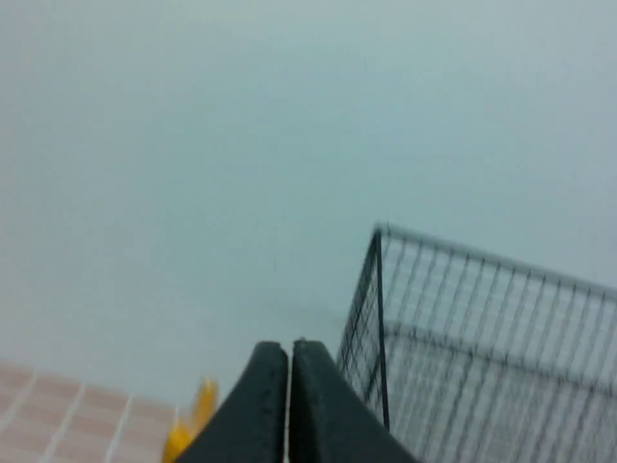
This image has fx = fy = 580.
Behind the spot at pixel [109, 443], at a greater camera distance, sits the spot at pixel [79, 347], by 0.089 metres.
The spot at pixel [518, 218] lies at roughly 0.575 metres from the camera.
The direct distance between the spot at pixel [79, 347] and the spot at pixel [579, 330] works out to 0.508 metres.
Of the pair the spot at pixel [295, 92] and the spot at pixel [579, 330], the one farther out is the spot at pixel [579, 330].
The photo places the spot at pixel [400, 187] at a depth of 0.558 metres.
